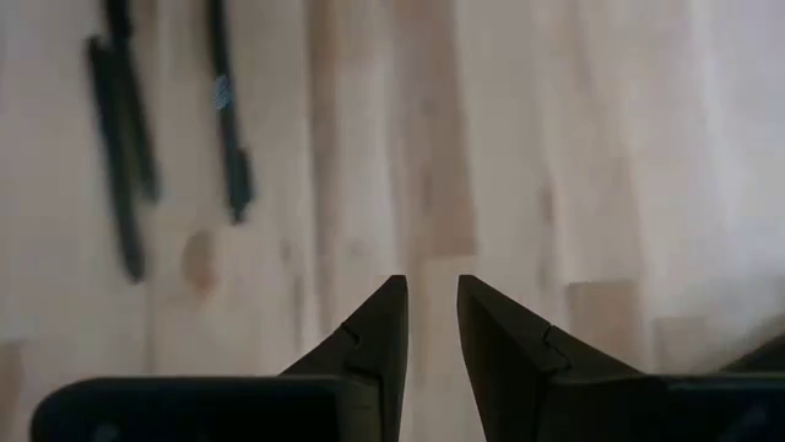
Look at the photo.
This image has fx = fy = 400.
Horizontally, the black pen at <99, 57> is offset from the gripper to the left.
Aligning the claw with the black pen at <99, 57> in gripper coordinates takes 0.19 m left and 0.07 m up.
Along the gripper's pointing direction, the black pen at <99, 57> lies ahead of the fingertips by 0.16 m.
